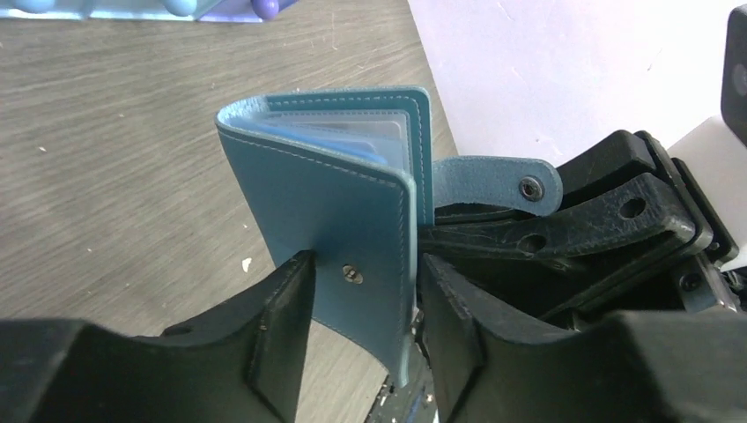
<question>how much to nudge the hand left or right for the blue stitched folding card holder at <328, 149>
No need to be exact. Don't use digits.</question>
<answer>Ten millimetres left</answer>
